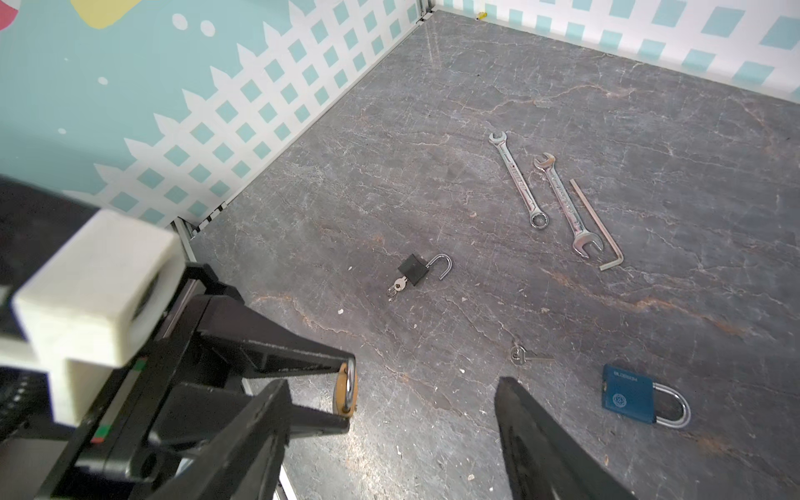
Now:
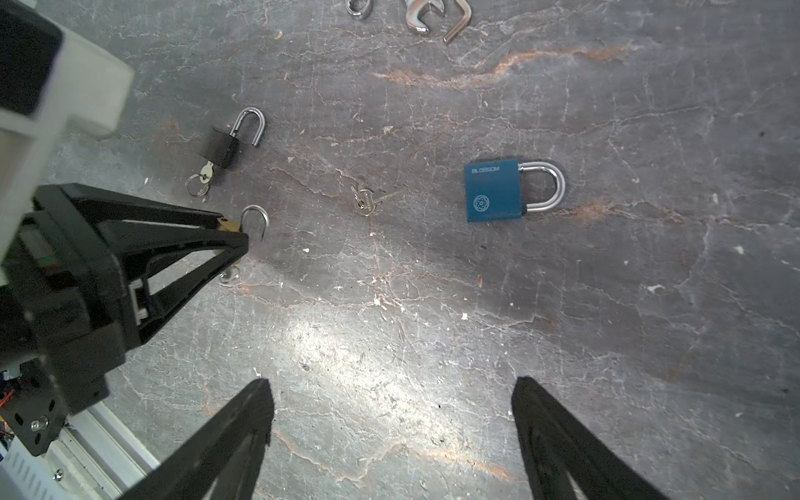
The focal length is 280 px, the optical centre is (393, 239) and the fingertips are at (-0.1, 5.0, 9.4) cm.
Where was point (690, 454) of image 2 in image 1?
out of view
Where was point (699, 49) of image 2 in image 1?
out of view
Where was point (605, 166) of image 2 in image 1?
[725, 413]
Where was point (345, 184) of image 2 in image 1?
[504, 335]
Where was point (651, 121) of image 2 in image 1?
[767, 394]
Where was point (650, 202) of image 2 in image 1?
[764, 459]
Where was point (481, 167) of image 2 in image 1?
[621, 373]
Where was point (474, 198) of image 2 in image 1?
[614, 394]
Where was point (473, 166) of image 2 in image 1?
[615, 369]
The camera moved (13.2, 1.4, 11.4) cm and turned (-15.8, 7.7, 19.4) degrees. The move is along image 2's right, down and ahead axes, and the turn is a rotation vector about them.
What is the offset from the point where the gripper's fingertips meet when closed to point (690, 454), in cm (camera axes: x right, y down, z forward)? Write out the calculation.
Same point in image 1: out of view, so can't triangulate
Depth: about 15.8 cm
Right of the camera: about 16.8 cm
Down from the camera: about 11.4 cm
Offset = (right, down, depth) - fingertips = (16.8, 11.4, 15.8) - (-0.1, 5.0, 9.4) = (16.9, 6.4, 6.4) cm
If I closed now, would that point be between the fingertips? no
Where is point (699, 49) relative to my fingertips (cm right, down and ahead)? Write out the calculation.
Same point in image 1: out of view, so can't triangulate
Depth: about 17.4 cm
Right of the camera: about 19.1 cm
Down from the camera: about -11.1 cm
Offset = (right, down, depth) - fingertips = (19.1, -11.1, 17.4) - (-0.1, 5.0, 9.4) = (19.2, -16.1, 8.0) cm
If I closed now, would that point be between the fingertips? no
